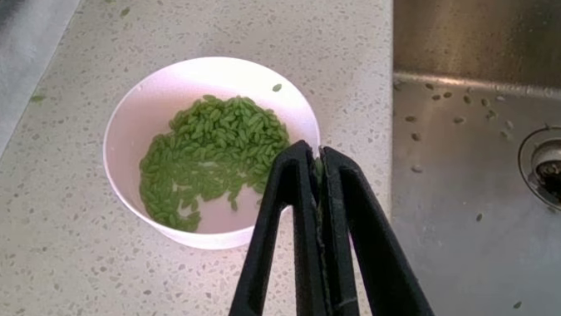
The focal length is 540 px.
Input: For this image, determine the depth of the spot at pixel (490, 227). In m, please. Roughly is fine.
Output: About 0.58 meters from the camera.
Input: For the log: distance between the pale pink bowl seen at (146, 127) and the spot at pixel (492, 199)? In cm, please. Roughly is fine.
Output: Around 42 centimeters, point to point.
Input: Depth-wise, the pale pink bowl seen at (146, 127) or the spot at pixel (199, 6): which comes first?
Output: Closer: the pale pink bowl seen at (146, 127)
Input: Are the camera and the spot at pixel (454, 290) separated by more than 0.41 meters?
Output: yep
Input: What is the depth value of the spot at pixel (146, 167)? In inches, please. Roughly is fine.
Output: It's roughly 13 inches from the lens.
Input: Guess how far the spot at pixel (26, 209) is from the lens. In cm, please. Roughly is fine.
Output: Somewhere near 32 centimeters.
